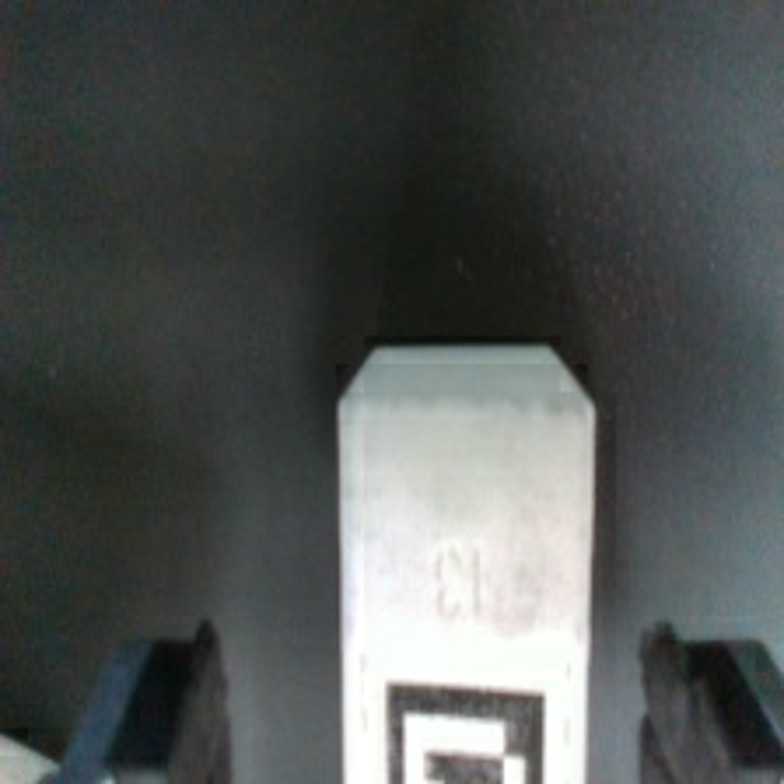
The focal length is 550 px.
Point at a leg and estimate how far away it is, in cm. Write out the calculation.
Position in the image: (463, 491)
Opposite edges: (341, 563), (589, 563)
Size in the image = 589 - 341 = 248 px
Real size ≈ 3.2 cm
Depth = focal length × real size / size in the image = 550 × 3.2 / 248 = 7.1 cm
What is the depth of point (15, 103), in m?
0.10
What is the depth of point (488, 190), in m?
0.10
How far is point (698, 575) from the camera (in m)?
0.10
